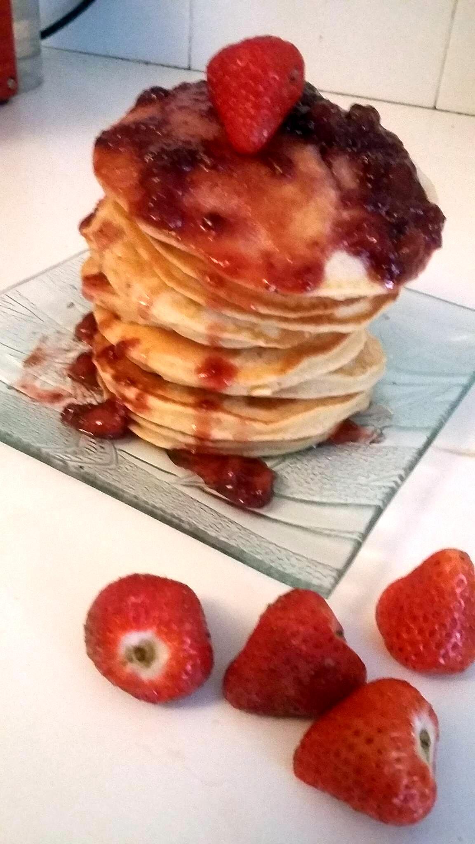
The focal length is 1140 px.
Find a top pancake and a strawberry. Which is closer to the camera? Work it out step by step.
Top pancake: at (274, 193), depth: about 35.1 cm
Strawberry: at (375, 752), depth: about 28.2 cm
Comparison: 28.2 < 35.1
Closer to the camera: strawberry
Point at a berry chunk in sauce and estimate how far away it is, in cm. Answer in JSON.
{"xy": [231, 476], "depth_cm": 36.1}
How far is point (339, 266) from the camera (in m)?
0.346
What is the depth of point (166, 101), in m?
0.390
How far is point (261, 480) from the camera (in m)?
0.362
